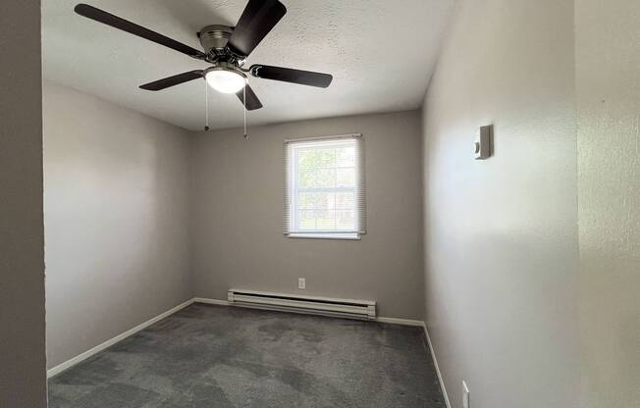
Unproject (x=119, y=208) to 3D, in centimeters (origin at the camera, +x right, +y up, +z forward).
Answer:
(-211, -5, 278)

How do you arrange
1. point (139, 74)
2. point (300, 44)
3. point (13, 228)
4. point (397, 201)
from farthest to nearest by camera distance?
point (397, 201) → point (139, 74) → point (300, 44) → point (13, 228)

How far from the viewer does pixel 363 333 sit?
8.95ft

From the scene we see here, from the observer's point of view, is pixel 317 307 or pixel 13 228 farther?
pixel 317 307

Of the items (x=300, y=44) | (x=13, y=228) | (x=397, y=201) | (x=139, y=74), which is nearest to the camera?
(x=13, y=228)

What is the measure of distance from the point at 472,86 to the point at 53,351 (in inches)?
138

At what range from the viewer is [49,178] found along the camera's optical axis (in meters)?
2.17

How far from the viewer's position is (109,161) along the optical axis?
2662 millimetres

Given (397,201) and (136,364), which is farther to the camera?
(397,201)

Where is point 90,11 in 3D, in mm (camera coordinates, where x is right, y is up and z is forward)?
(-928, 781, 1071)

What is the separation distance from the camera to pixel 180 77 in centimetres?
165

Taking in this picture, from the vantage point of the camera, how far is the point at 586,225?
0.46 meters

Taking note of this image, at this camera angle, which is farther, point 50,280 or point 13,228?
point 50,280

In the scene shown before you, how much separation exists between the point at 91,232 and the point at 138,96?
137 cm

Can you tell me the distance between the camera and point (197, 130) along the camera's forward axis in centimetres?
371

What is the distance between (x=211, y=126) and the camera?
3.46 metres

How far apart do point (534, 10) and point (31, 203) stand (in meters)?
1.18

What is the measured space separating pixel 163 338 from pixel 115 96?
2.44 metres

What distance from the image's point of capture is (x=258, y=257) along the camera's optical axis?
347 cm

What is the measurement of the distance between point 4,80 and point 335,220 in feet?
9.77

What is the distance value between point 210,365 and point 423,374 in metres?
1.75

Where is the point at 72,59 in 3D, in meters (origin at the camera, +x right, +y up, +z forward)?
(-1.75, 1.02, 1.87)

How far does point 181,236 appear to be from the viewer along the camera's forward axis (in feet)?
11.7
